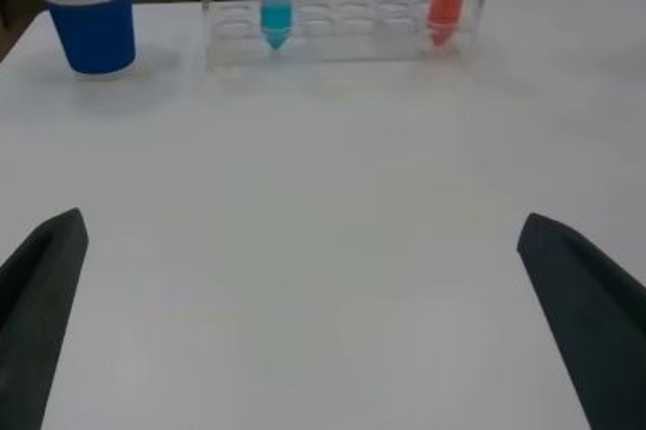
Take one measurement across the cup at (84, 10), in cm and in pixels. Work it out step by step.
True size ≈ 6.2 cm
Opposite edges: (51, 13), (130, 8)
Apparent size = sqrt((130 - 51)^2 + (13 - 8)^2) = 79 px
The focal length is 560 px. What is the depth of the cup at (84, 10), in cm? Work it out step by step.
Distance from the camera = focal length * true size / apparent size = 560 * 6.2 / 79 = 43.9 cm
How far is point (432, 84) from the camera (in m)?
0.47
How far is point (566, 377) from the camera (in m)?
0.26
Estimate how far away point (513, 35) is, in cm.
53.6
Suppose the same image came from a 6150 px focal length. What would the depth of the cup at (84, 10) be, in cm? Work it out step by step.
Distance from the camera = focal length * true size / apparent size = 6150 * 6.2 / 79 = 482.7 cm
